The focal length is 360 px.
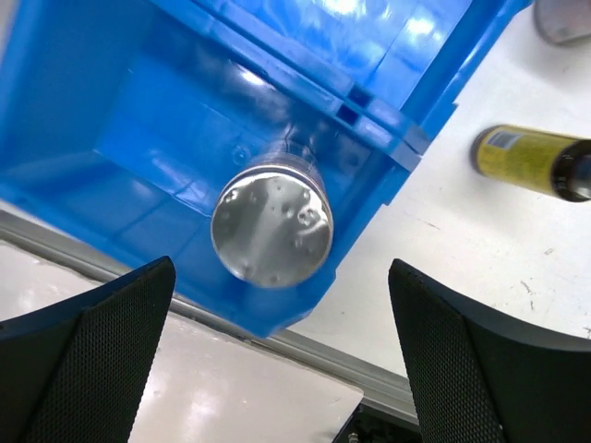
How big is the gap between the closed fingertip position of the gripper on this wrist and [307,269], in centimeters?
2.7

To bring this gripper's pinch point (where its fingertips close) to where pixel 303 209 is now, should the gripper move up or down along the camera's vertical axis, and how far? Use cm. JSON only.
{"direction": "up", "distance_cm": 2.4}

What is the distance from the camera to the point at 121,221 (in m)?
0.242

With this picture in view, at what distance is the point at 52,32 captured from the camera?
0.635 feet

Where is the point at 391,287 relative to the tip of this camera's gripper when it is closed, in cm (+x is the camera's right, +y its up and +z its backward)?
(4.5, -0.8, 0.3)

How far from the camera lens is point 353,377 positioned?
1.248 ft

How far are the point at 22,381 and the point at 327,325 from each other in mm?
311

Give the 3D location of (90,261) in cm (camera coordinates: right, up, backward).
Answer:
(-19.7, -3.3, -34.4)

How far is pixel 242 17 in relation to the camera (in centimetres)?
17.9

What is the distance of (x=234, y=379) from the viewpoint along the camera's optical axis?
1.233 ft

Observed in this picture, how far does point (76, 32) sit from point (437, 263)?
1.064 ft

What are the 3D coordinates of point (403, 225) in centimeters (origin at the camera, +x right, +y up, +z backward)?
(9.6, 0.1, -32.5)

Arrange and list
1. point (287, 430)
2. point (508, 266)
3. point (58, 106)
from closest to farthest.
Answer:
point (58, 106), point (508, 266), point (287, 430)

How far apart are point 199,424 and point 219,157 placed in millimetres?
294

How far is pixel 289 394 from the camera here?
38.0cm

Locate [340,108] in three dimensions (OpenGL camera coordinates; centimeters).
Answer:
(2.3, 6.2, -19.0)

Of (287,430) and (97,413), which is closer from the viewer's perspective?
(97,413)

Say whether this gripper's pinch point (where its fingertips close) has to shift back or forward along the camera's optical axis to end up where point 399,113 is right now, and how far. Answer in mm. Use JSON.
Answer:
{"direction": "forward", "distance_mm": 44}

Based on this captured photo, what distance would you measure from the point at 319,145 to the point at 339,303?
15.2 centimetres

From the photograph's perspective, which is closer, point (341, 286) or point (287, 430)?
point (341, 286)

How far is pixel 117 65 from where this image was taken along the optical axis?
26.8cm

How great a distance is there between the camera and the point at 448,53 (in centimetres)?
26.1

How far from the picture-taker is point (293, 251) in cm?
16.9

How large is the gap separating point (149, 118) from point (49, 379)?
26.5 centimetres

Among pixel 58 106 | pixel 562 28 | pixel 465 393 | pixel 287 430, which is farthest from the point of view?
pixel 287 430

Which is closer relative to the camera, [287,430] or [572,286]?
[572,286]

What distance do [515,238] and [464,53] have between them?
0.177 metres
